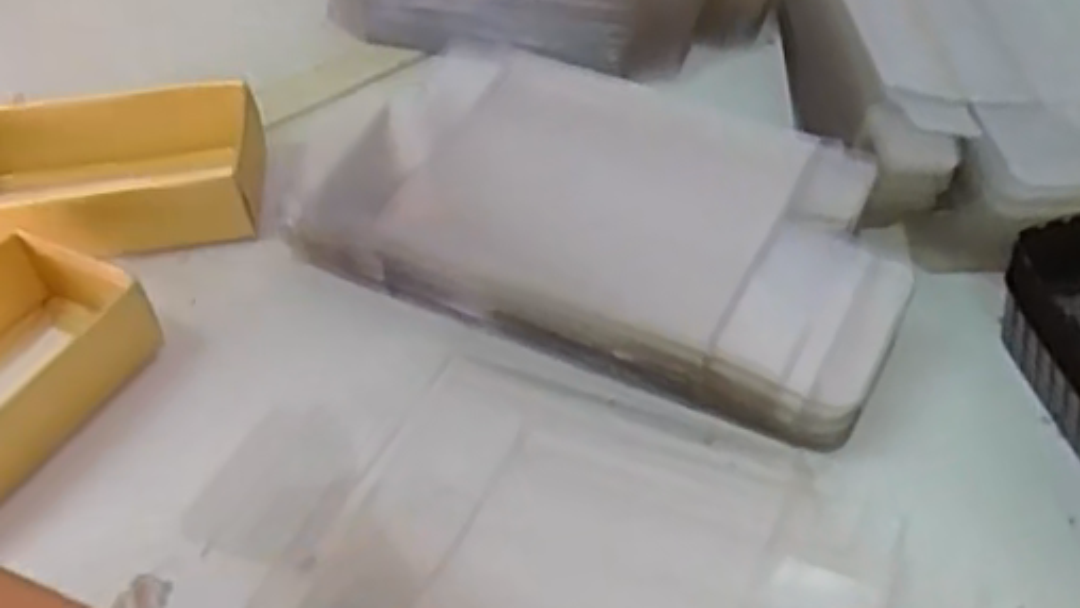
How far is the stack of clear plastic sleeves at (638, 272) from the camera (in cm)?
39.9
